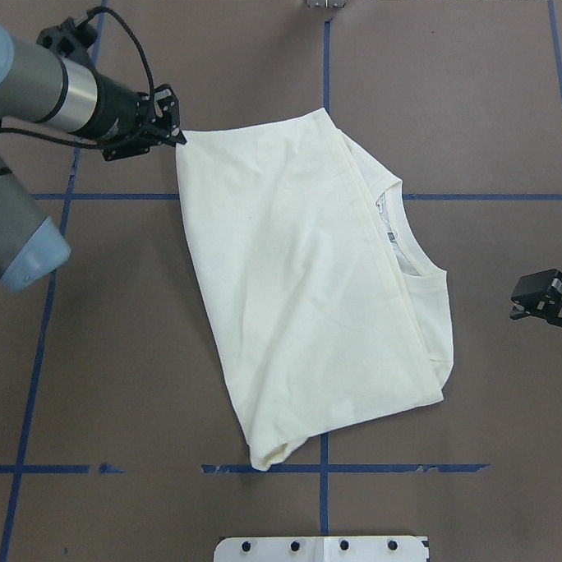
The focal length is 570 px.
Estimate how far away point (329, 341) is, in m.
0.801
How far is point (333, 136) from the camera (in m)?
0.921
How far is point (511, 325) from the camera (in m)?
0.828
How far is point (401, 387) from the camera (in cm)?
78.7
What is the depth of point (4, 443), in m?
0.762
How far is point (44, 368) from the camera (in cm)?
79.7
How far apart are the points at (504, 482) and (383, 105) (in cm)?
61.0
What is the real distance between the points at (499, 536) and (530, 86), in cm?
70.6
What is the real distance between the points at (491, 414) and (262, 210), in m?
0.444
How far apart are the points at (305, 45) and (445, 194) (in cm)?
36.8
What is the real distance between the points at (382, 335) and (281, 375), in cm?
15.5
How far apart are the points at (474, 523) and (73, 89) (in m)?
0.685
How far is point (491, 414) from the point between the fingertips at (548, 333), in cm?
19.5
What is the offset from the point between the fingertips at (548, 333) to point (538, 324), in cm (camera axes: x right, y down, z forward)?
5.4, 0.9, 18.9
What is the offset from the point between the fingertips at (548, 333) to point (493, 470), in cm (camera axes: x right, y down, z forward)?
-2.9, 19.6, 12.0
